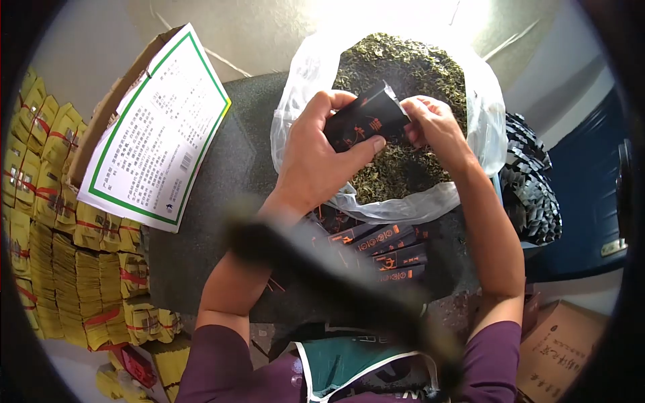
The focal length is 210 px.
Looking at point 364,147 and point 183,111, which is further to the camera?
point 183,111

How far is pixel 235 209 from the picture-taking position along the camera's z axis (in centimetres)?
37.3

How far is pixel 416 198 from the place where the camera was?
0.864ft

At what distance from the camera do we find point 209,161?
0.41m

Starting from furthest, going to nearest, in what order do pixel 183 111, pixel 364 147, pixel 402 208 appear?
pixel 183 111, pixel 402 208, pixel 364 147

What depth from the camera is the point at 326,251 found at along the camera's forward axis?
331 millimetres

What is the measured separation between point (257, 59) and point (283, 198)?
48.0 cm

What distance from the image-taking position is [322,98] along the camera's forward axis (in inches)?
7.14

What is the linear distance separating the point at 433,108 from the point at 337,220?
9.46 inches

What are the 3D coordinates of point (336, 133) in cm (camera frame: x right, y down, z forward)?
(1.8, -6.2, 20.9)

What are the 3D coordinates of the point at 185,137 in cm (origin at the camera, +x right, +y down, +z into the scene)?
(-26.5, -11.0, 33.3)

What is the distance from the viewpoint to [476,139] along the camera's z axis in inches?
9.92

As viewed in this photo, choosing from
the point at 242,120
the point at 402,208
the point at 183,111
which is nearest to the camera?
the point at 402,208

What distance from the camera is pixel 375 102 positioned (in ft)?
0.55

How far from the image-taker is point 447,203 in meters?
0.27

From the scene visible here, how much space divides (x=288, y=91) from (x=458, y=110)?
277 mm

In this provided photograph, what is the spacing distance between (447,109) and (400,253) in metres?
0.24

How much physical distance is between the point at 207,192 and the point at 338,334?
0.40m

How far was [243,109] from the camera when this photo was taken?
454 millimetres

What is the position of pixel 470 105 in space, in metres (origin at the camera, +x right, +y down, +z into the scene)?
(0.255, -0.149, 0.256)

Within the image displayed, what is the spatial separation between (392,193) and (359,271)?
0.465ft

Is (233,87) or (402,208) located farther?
(233,87)

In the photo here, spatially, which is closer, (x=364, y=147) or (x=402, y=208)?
(x=364, y=147)
